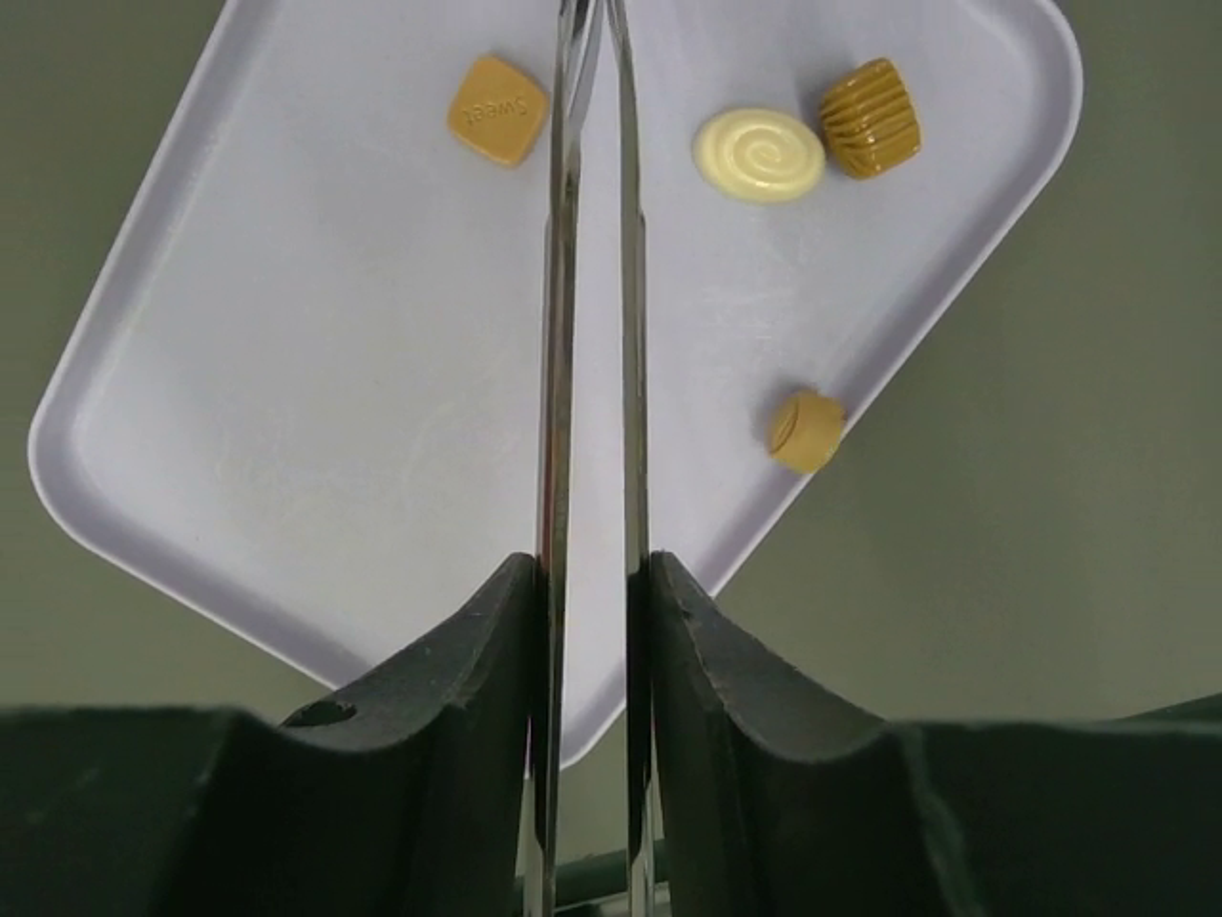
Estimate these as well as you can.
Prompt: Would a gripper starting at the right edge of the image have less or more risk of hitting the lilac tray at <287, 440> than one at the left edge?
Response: Less.

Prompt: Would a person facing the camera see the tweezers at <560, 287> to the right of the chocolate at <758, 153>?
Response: Yes.

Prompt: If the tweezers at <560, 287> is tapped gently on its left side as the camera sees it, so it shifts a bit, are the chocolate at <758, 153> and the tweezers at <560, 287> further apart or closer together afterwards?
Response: Closer together.

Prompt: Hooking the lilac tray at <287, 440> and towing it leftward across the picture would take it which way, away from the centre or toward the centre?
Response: Away from the centre.

